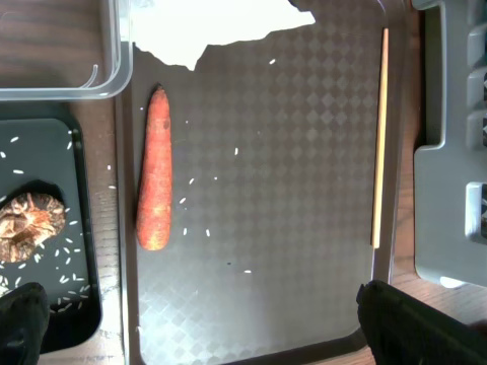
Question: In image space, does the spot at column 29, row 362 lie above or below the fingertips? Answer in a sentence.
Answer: In the image, the spot at column 29, row 362 is below the fingertips.

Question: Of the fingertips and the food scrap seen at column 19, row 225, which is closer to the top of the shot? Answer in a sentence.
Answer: The food scrap seen at column 19, row 225 is closer to the top edge than the fingertips.

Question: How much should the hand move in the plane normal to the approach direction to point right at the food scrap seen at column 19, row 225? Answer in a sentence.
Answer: To line the gripper up with the food scrap seen at column 19, row 225 in its own frame, it should move 5.6 inches to the left and 2.6 inches down.

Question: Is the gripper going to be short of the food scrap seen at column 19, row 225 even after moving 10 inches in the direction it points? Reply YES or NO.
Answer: NO.

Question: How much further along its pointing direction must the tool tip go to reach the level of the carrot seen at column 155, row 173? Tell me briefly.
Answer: Roughly 7.1 inches.

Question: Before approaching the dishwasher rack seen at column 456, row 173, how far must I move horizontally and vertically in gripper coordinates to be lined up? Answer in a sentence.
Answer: The sideways and vertical offset from the gripper's axis to the dishwasher rack seen at column 456, row 173 is 10.5 inches to the right and 2.8 inches down.

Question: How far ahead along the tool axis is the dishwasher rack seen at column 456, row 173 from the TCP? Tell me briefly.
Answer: Estimated 9.7 inches.

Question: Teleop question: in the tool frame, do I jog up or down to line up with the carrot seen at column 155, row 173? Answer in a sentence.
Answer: In the tool frame, the vertical direction toward the carrot seen at column 155, row 173 is down.

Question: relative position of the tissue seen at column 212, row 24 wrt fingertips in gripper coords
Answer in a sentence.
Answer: That's 0.2 inches to the right, 2.8 inches up and 8.8 inches forward.

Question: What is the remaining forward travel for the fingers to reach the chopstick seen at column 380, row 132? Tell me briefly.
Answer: Close to 11.1 inches.

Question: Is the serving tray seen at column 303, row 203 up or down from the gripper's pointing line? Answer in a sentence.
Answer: For pointing at the serving tray seen at column 303, row 203, the required vertical shift in the gripper's frame is down.

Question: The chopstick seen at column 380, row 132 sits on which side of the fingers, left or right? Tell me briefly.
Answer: Right!

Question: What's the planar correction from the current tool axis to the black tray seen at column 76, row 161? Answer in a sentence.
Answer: The sideways and vertical offset from the gripper's axis to the black tray seen at column 76, row 161 is 4.2 inches to the left and 1.2 inches down.

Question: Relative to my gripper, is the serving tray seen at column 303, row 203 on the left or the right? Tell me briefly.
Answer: Right.

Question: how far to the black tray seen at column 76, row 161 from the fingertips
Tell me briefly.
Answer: 8.4 inches from the fingertips.

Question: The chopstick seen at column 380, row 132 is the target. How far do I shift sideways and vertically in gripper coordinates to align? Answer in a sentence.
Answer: To center the chopstick seen at column 380, row 132 on the tool axis, the gripper moves 7.7 inches to the right and 1.5 inches down.

